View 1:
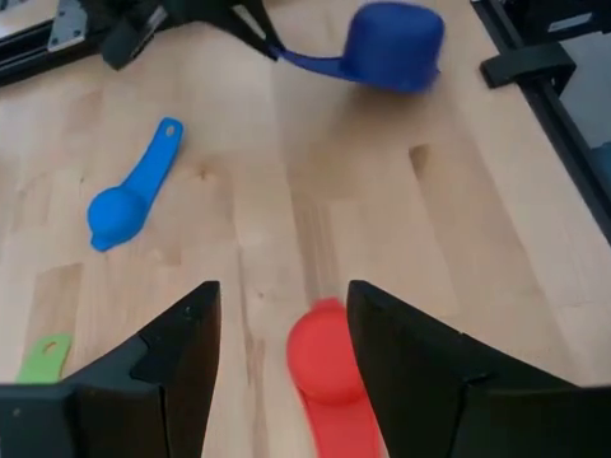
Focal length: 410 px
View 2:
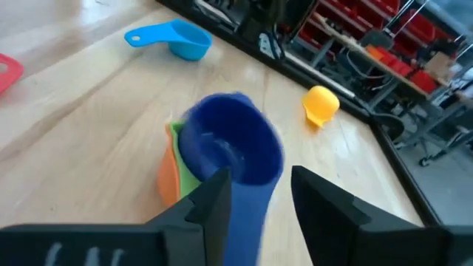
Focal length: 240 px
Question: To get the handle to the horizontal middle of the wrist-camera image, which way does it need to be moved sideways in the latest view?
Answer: Right.

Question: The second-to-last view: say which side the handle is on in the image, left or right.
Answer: Left.

